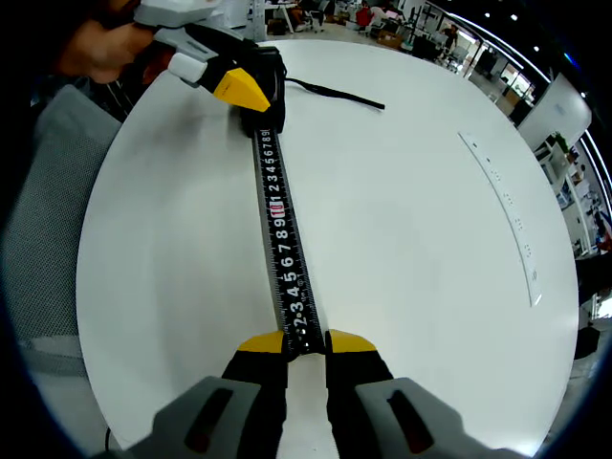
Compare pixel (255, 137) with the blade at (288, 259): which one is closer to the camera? Pretty sure it's the blade at (288, 259).
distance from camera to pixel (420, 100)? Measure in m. 0.255 meters or so.
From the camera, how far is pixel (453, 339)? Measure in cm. It's roughly 12.5 centimeters from the lens.
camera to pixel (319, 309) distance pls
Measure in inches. It's roughly 5.2 inches from the lens.
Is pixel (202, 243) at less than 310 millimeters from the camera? Yes
